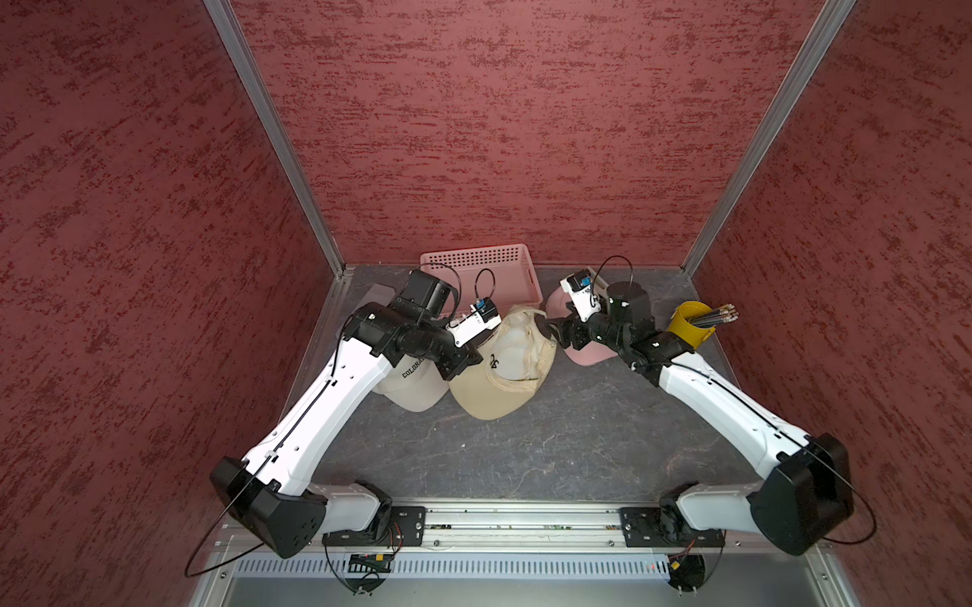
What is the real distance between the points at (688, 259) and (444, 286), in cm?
98.8
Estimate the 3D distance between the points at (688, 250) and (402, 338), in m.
1.09
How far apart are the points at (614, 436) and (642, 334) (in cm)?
37.9
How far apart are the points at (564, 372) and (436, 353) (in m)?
0.50
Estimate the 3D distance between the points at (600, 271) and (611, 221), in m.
0.54
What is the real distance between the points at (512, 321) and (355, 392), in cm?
36.1
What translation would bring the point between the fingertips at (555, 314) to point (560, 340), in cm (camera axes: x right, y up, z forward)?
-0.2, -4.9, -7.3
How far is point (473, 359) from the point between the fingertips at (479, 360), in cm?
9.7
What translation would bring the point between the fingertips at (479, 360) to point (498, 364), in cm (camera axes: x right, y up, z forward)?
3.8, -2.2, 8.9
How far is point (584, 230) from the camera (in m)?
1.16
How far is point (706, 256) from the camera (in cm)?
118.3
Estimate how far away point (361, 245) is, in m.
1.21
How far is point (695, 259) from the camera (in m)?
1.22
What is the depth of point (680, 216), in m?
1.12
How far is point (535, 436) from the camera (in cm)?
88.1
